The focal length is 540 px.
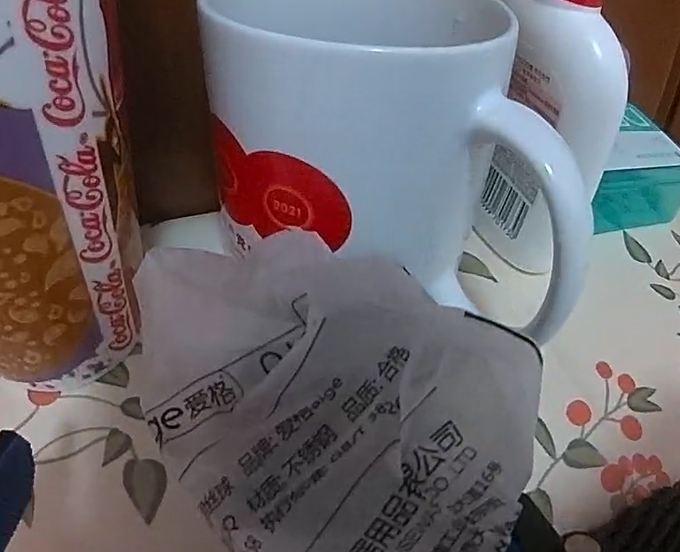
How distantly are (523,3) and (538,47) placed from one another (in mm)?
15

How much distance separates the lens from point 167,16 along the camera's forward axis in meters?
0.142

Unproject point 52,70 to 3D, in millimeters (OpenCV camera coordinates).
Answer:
(-49, -37, 79)

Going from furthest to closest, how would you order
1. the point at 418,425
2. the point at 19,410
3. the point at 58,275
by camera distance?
the point at 19,410 > the point at 58,275 > the point at 418,425

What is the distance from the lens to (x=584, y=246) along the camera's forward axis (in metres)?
0.108

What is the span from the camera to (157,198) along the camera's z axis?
7.36 inches

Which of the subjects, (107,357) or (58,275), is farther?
(107,357)

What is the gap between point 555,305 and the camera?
0.404ft

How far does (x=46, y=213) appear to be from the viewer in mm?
95

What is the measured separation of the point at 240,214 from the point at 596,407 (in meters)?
0.125

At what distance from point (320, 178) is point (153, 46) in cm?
7.8

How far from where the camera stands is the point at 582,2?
0.425ft

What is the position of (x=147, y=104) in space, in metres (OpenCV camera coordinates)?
(-0.060, -0.057, 0.159)

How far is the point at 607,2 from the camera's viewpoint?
7.78 inches

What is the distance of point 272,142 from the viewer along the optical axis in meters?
0.115

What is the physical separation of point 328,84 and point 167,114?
8.4 centimetres

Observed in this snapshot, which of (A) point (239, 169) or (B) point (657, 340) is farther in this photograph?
(B) point (657, 340)
